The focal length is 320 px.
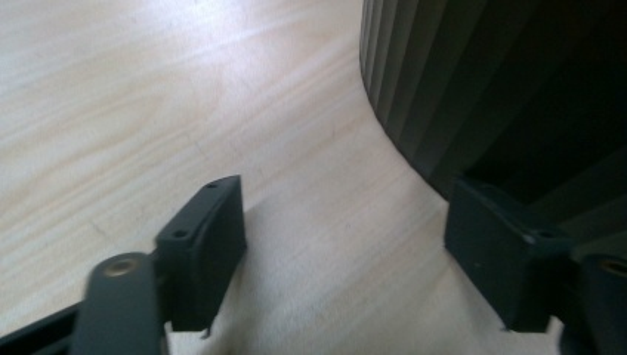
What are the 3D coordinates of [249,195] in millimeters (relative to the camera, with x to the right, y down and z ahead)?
(-24, 7, 117)

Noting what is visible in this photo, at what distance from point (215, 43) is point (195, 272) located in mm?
126

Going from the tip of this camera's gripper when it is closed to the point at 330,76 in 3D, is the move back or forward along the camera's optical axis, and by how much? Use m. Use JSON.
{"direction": "forward", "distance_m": 0.032}

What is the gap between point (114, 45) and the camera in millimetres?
153

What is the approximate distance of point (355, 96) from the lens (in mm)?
140

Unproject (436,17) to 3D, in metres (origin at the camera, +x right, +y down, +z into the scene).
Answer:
(0.027, -0.035, 0.070)

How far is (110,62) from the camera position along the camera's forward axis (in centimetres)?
14.7

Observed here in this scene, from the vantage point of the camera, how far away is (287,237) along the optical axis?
10.9 centimetres

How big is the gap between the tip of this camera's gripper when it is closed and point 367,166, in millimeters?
19

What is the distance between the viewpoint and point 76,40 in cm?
15.4

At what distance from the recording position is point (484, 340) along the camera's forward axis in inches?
3.41

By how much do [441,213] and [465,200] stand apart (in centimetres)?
3.1

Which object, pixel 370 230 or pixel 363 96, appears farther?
pixel 363 96

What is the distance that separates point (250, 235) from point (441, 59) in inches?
3.08

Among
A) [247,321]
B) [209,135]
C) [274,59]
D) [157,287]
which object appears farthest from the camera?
[274,59]

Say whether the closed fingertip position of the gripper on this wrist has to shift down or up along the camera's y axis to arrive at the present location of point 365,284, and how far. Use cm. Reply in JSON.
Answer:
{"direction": "down", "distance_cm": 2.7}

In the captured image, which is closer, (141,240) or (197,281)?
(197,281)

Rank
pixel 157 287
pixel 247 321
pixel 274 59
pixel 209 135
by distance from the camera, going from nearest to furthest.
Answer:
1. pixel 157 287
2. pixel 247 321
3. pixel 209 135
4. pixel 274 59

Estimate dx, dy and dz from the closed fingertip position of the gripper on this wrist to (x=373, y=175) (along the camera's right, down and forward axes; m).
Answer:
(0.013, -0.008, 0.008)

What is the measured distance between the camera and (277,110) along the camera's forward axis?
5.34 inches

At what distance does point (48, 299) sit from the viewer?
9.8 cm

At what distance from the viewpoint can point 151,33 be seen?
0.157 m

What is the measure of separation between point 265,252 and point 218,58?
9.6 cm

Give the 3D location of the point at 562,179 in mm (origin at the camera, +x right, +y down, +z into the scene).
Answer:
(54, 0, 69)

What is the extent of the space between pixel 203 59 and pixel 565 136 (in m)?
0.141

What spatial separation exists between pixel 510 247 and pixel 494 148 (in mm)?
24
